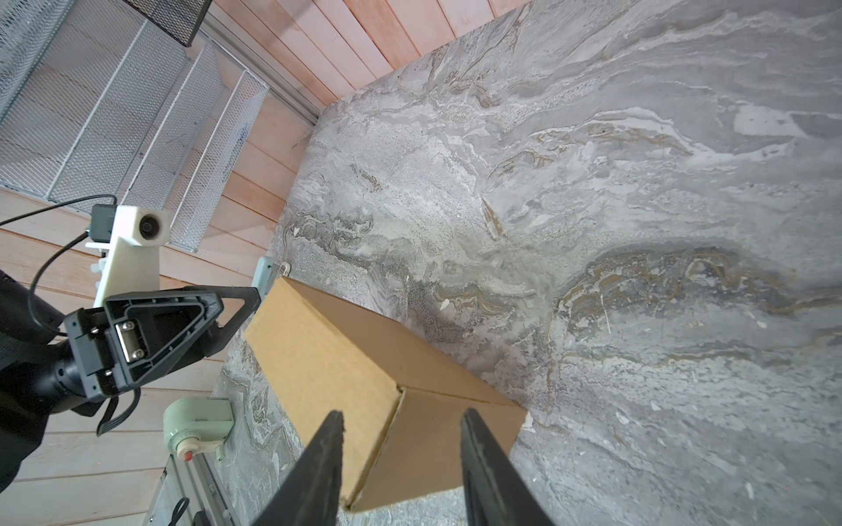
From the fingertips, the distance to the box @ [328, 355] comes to 7.1 centimeters.
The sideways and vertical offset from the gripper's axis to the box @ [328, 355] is 4.1 centimeters to the left and 2.2 centimeters down.
